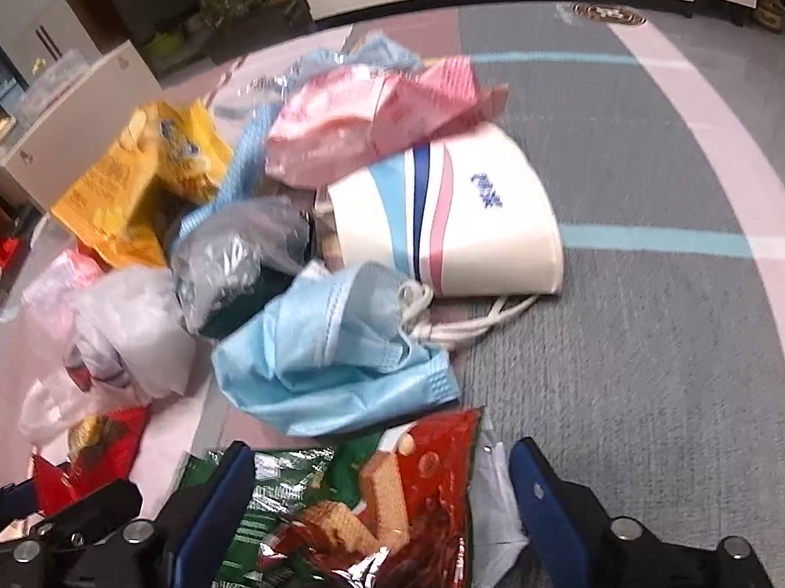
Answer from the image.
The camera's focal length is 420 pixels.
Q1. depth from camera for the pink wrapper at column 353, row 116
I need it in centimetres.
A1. 15.7 cm.

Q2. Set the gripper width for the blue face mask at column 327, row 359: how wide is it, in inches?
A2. 2.8 in.

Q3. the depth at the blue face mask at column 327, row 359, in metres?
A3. 0.137 m.

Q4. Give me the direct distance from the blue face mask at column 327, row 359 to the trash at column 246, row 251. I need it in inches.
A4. 2.4 in.

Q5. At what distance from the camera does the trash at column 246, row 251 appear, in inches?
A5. 6.4 in.

